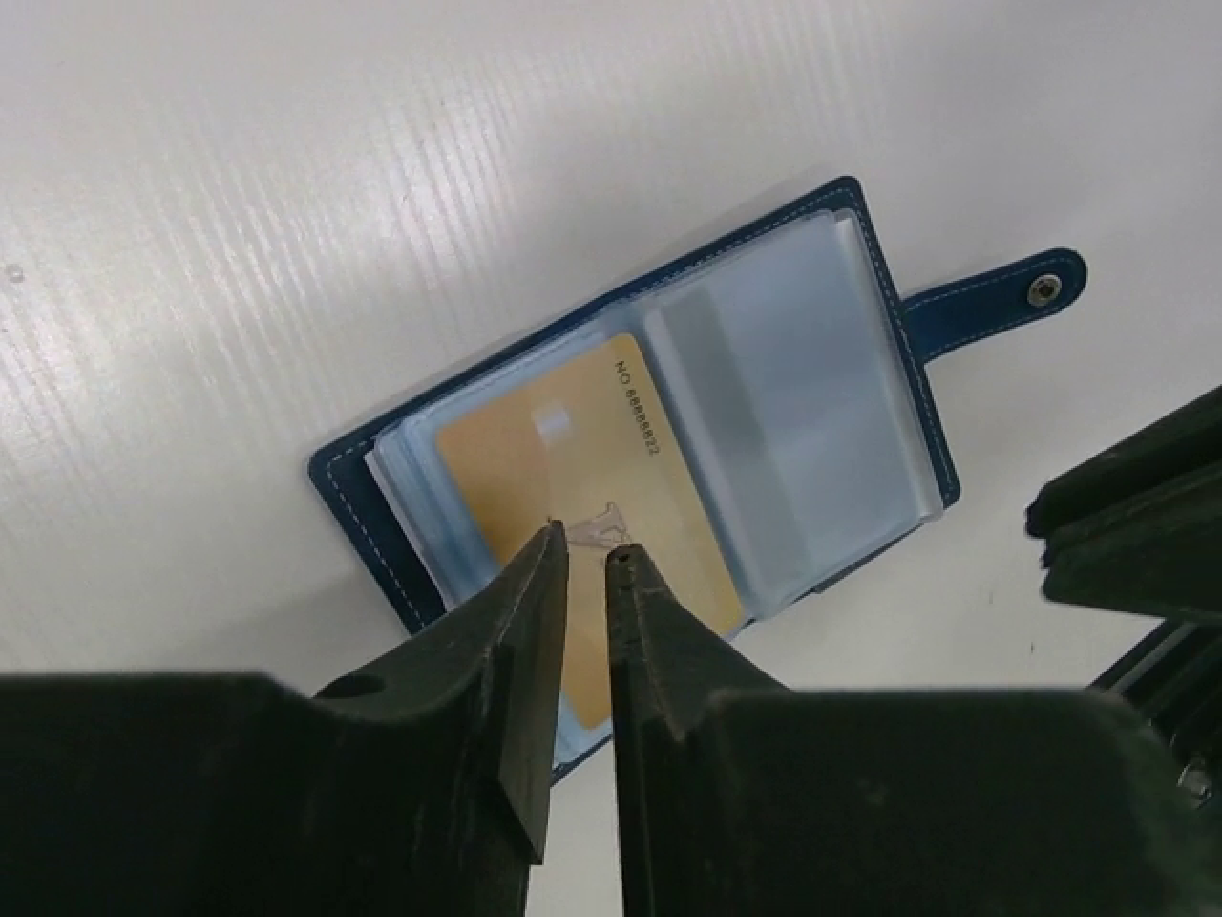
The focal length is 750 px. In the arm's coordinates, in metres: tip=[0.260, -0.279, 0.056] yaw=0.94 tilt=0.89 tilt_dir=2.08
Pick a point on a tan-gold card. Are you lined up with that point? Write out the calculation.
Tan-gold card: at (535, 459)
Where the gripper would land if it went straight down: (516, 530)
Offset right in the image: about 0.000 m
Offset up in the image: about 0.019 m
Image right, in the arm's axes = (cos(yaw), sin(yaw)) = (cos(0.94), sin(0.94)) = (0.590, 0.808)
Image up, in the arm's axes = (-sin(yaw), cos(yaw)) = (-0.808, 0.590)
Move = offset right * image right + offset up * image up = 0.000 * (0.590, 0.808) + 0.019 * (-0.808, 0.590) = (-0.015, 0.011) m
Goal = tip + move = (0.260, -0.279) + (-0.015, 0.011) = (0.245, -0.268) m
Distance to move = sqrt((-0.015)^2 + 0.011^2) = 0.019 m
Lined up (within 0.02 m)? 0.019 < 0.02, so yes
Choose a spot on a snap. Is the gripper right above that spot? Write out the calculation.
Snap: at (1041, 289)
Where the gripper would land if it went straight down: (516, 530)
Offset right in the image: about 0.161 m
Offset up in the image: about 0.066 m
Image right, in the arm's axes = (cos(yaw), sin(yaw)) = (cos(0.94), sin(0.94)) = (0.590, 0.808)
Image up, in the arm's axes = (-sin(yaw), cos(yaw)) = (-0.808, 0.590)
Move = offset right * image right + offset up * image up = 0.161 * (0.590, 0.808) + 0.066 * (-0.808, 0.590) = (0.042, 0.169) m
Goal = tip + move = (0.260, -0.279) + (0.042, 0.169) = (0.302, -0.110) m
Distance to move = sqrt(0.042^2 + 0.169^2) = 0.174 m
Lined up (within 0.02 m)? 0.174 >= 0.02, so no
